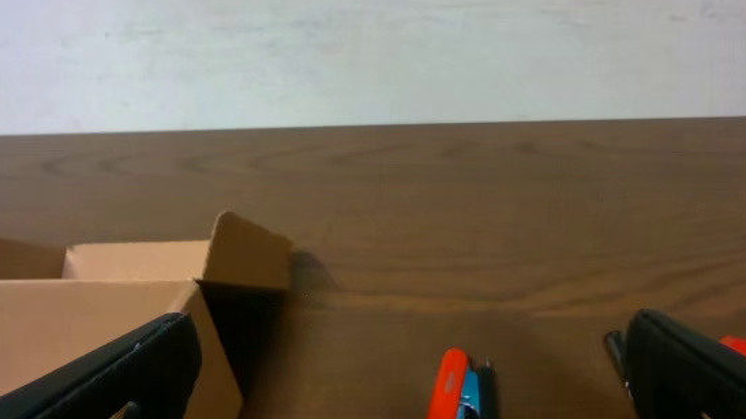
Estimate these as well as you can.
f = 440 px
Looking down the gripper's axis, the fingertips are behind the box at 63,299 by 10 centimeters.
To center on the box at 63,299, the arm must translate left.
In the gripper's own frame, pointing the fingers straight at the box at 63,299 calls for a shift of 17 centimeters left and 7 centimeters down.
